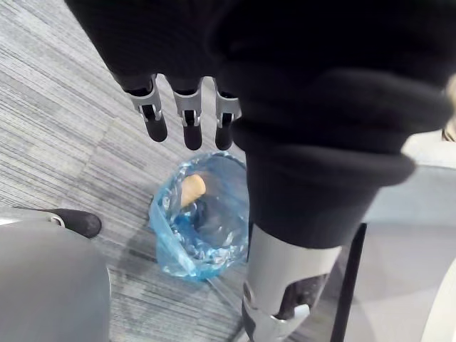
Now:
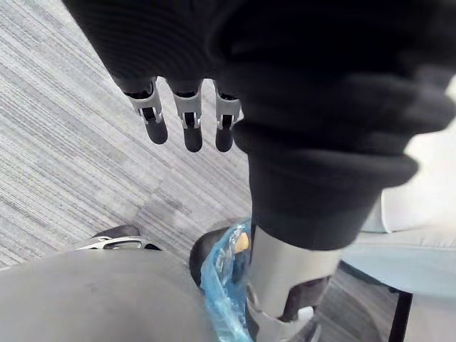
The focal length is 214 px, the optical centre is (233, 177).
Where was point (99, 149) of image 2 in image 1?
[24, 99]
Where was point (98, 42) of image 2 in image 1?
on the gripper
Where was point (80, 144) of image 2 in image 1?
[1, 94]
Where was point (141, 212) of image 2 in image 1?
[87, 168]
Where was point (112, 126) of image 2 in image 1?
[36, 71]
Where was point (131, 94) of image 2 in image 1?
on the gripper
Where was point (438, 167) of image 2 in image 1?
hidden
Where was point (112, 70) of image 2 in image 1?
on the gripper
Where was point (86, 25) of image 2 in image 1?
on the gripper
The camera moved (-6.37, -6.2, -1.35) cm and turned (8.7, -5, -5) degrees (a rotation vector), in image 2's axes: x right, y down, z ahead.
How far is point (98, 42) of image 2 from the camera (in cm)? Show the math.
Same point in image 1: it moves with the camera, so can't triangulate
Depth by eye: about 7.7 cm
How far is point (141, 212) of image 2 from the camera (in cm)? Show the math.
Same point in image 1: (87, 168)
Lens distortion: small
Without the rotation = (87, 168) rotated by (-8.7, 5, 5) degrees = (113, 189)
Shift in x = 113 - 141 = -28 px
Pixels from centre = 113 - 233 = -120 px
Depth = (focal length * move right - pixels from centre * move ahead) / shift = (214 * (-6.37) - (-120) * (-1.35)) / (-28) = (-1363.18 - 162) / (-28) = -1525.18 / (-28) = 54.5 cm
